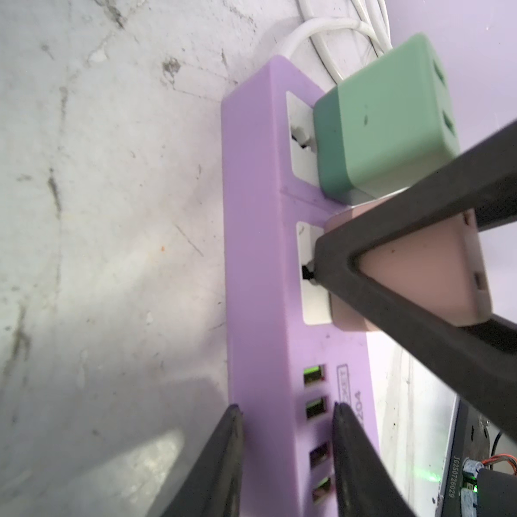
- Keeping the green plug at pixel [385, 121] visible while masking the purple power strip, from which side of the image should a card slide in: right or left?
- left
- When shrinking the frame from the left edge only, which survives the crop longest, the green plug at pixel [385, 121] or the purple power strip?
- the green plug
